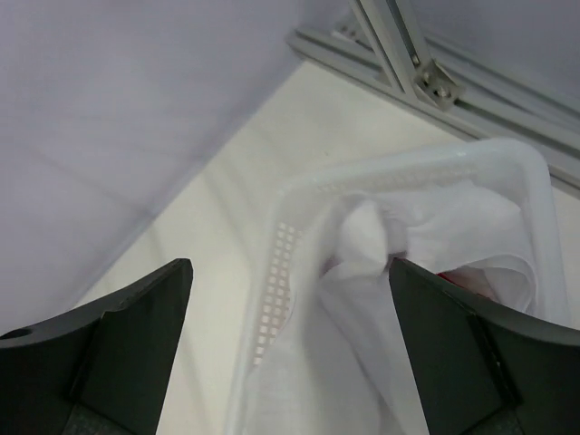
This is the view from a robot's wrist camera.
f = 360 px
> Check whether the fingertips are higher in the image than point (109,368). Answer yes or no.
yes
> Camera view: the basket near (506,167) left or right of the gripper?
right
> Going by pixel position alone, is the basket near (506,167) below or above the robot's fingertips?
above
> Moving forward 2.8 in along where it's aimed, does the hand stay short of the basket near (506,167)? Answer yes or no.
yes
